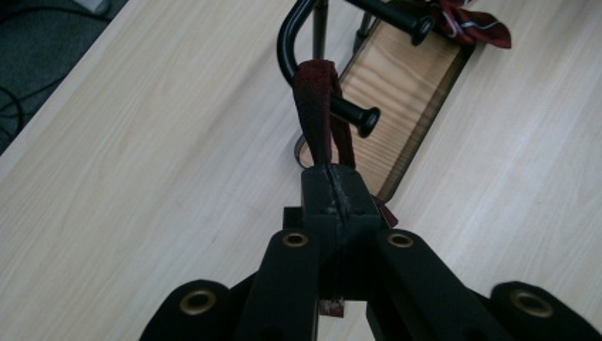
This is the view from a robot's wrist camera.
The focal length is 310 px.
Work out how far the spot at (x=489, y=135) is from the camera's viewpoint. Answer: About 30.5 centimetres.
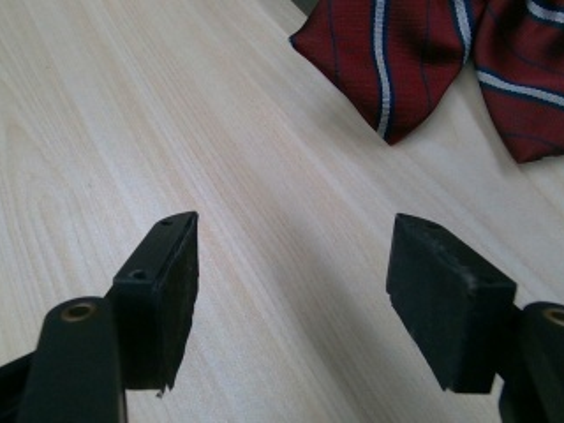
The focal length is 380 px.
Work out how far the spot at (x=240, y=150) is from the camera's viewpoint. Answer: About 17.1 centimetres.
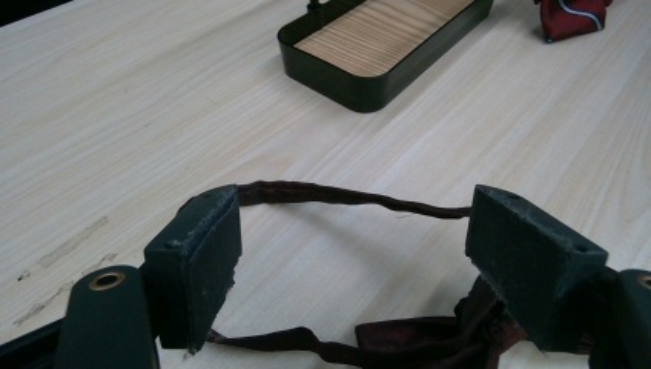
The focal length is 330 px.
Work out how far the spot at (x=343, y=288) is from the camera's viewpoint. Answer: About 16.5 centimetres.
